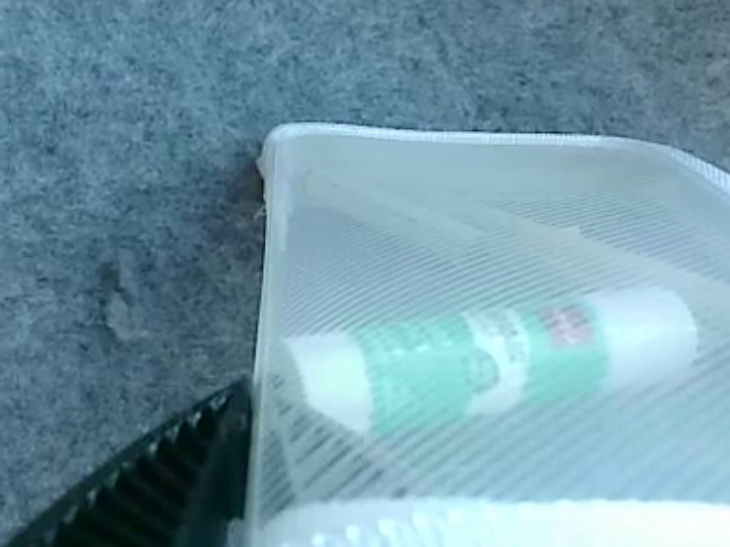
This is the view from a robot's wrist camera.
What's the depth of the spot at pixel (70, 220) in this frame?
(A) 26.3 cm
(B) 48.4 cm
(A) 26.3 cm
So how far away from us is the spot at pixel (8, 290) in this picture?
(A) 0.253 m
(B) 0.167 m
(A) 0.253 m
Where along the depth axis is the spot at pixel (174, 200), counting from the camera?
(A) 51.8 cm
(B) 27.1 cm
(B) 27.1 cm
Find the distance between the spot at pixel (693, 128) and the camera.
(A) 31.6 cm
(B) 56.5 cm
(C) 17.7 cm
(A) 31.6 cm
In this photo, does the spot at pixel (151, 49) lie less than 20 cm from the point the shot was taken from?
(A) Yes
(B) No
(B) No
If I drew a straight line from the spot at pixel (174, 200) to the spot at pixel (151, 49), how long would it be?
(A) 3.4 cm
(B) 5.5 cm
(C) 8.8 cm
(B) 5.5 cm
